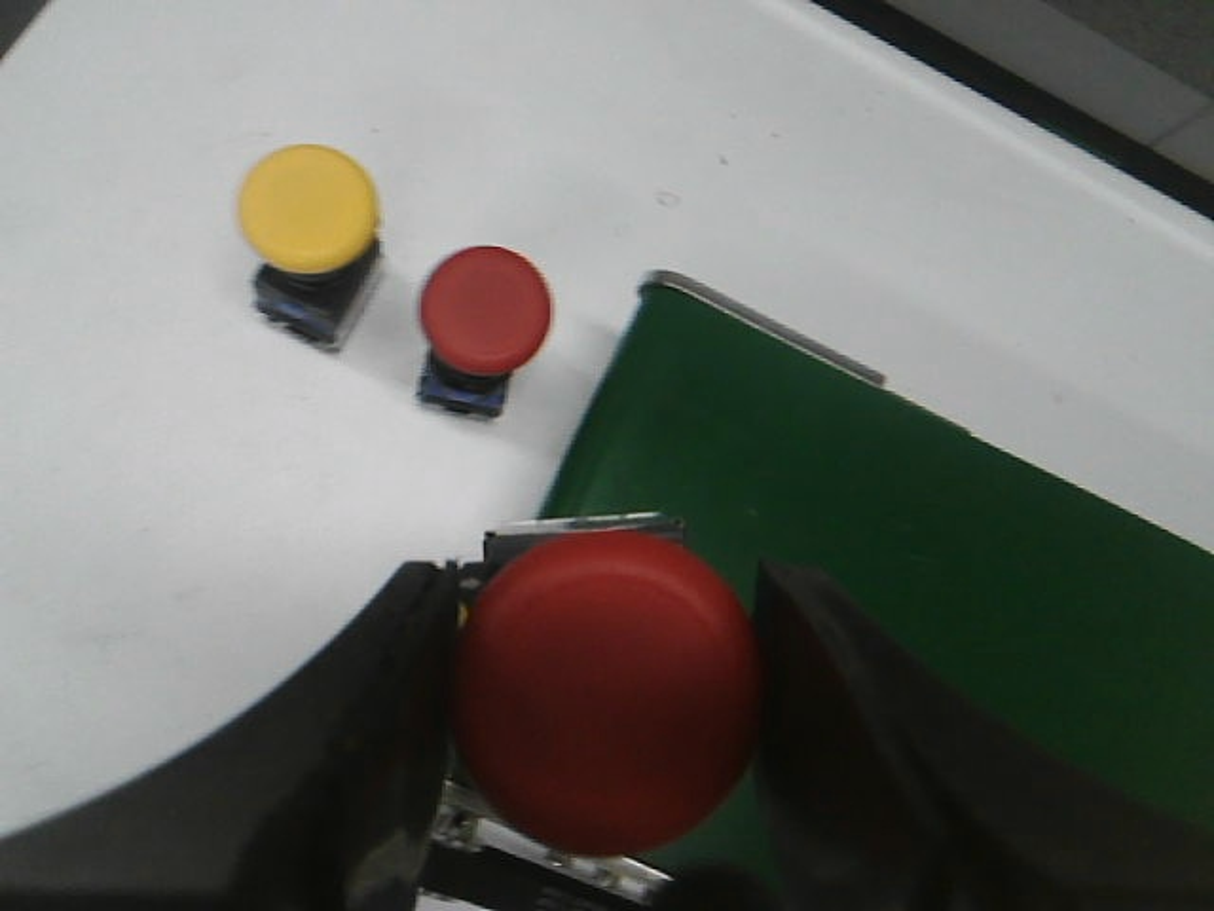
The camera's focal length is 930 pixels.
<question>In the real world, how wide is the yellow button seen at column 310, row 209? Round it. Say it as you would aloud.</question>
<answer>four centimetres</answer>
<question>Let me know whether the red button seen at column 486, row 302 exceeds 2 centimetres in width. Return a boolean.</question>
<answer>true</answer>
